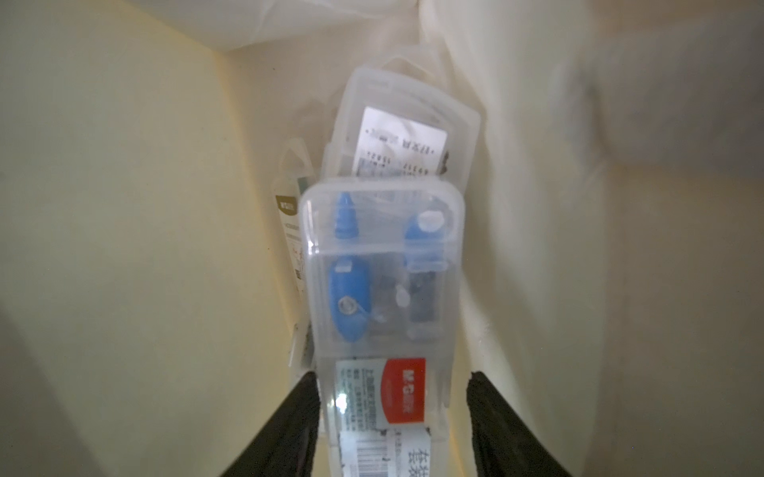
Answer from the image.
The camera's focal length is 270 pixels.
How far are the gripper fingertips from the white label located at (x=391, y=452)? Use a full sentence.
The gap from the gripper tips to the white label located at (x=391, y=452) is around 2.6 cm.

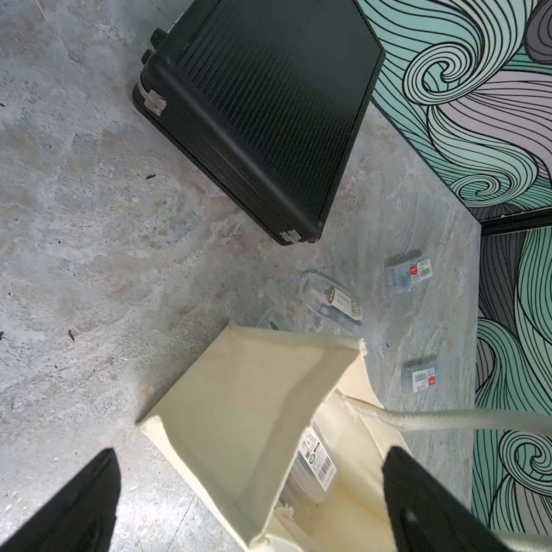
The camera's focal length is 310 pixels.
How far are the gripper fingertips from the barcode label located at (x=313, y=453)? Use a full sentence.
The gap from the gripper tips to the barcode label located at (x=313, y=453) is around 23.2 cm.

